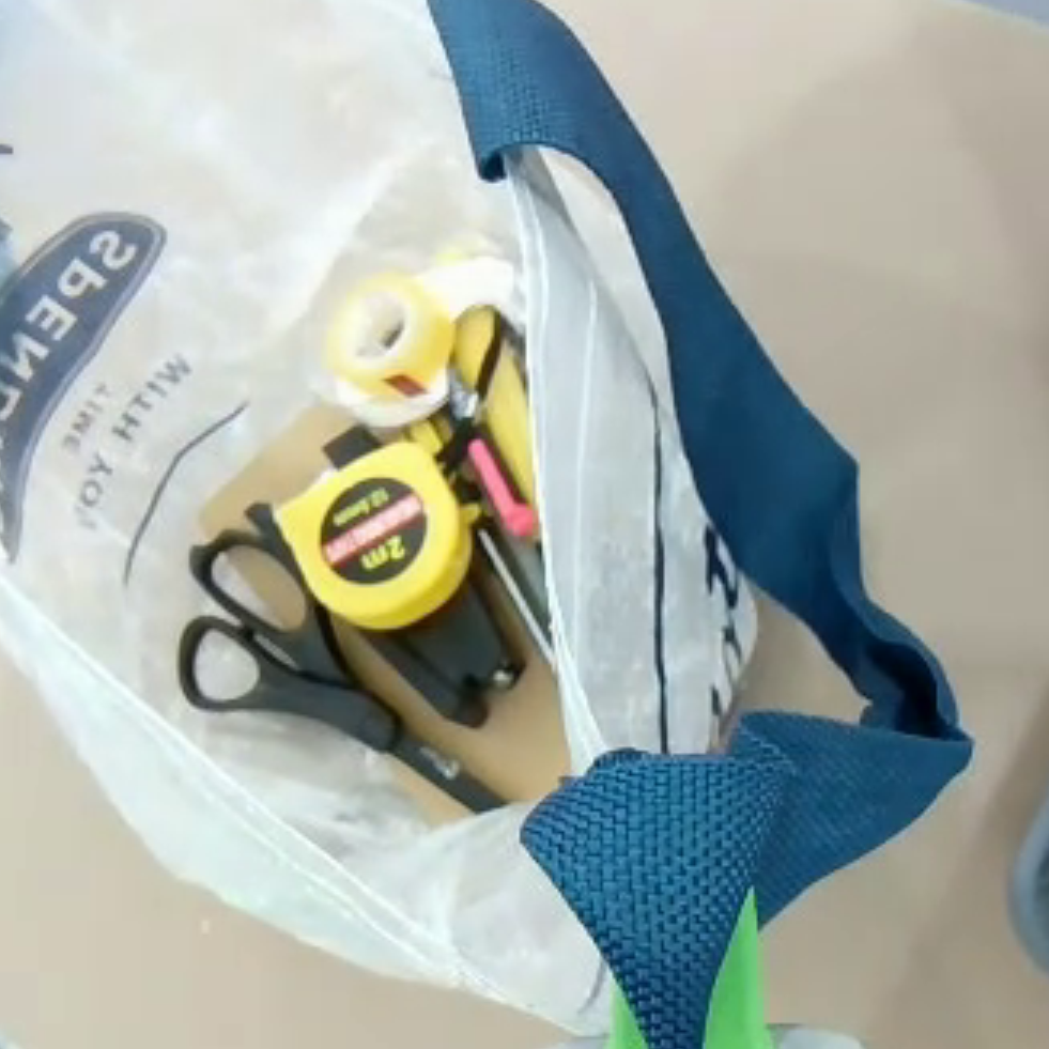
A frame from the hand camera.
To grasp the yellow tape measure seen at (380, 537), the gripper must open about 6 cm.
